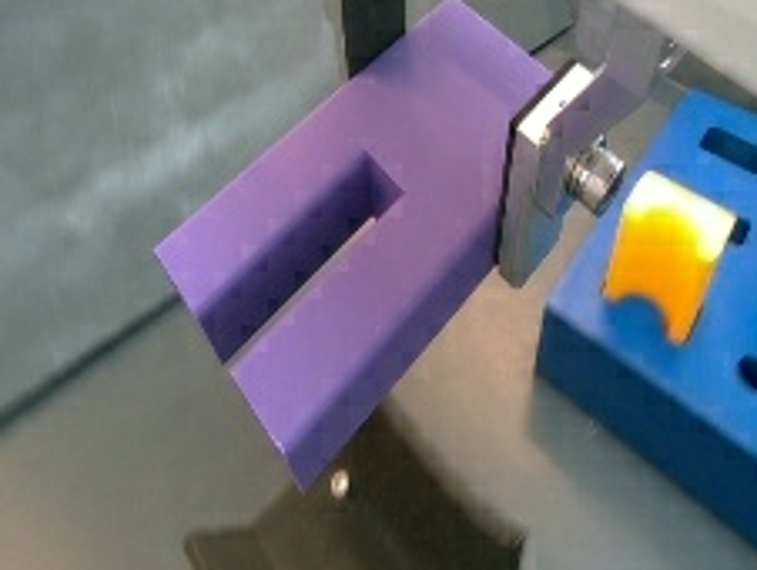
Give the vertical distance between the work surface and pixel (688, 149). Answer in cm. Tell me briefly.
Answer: It's 4.9 cm up.
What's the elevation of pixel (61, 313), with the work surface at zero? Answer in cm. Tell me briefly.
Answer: It's 2.4 cm up.
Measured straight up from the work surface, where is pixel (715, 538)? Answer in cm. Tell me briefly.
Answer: It's 0.0 cm up.
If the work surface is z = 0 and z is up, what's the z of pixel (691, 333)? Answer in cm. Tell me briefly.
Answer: It's 4.9 cm up.
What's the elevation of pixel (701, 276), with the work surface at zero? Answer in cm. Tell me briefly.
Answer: It's 8.8 cm up.
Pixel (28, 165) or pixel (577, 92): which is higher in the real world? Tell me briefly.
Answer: It's pixel (577, 92).
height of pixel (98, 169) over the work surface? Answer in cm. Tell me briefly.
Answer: Its height is 6.4 cm.
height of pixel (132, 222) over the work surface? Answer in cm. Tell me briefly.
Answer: It's 4.0 cm up.
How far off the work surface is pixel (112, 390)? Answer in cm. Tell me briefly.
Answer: It's 0.0 cm up.
